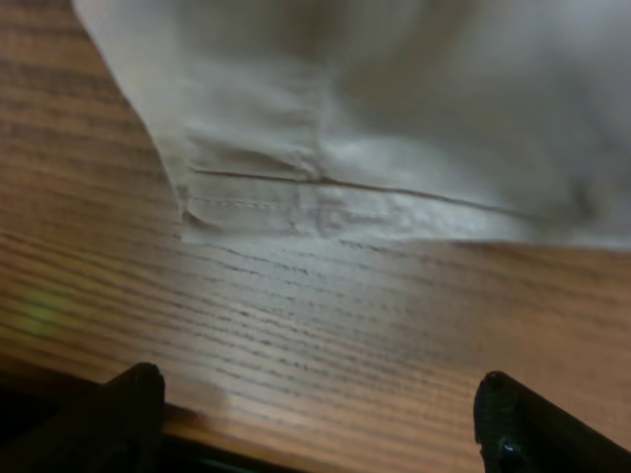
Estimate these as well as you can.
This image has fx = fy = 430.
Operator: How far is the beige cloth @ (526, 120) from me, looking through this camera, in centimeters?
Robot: ~9.5cm.
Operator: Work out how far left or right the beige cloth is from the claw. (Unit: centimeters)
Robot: Right by 4.7cm.
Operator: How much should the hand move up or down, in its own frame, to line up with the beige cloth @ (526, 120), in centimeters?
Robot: Up by 5.4cm.
